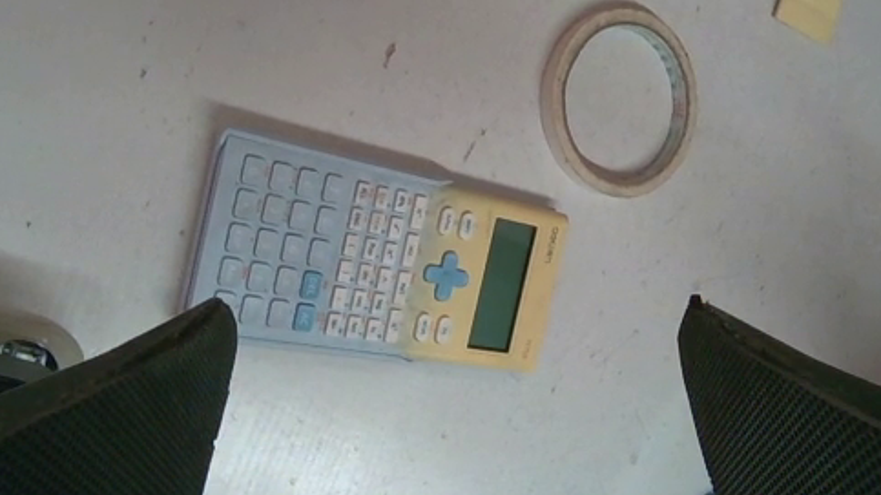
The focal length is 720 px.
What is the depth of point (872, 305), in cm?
48.3
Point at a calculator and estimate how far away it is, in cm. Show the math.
Position in the image: (336, 252)
Edges: (357, 353), (395, 171)
Size in pixels = √((395 - 357)² + (353 - 171)²) = 186 px
True size ≈ 7.7 cm
Distance = focal length · true size / size in pixels = 720 · 7.7 / 186 = 29.8 cm
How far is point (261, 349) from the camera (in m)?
0.293
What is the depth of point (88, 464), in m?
0.090
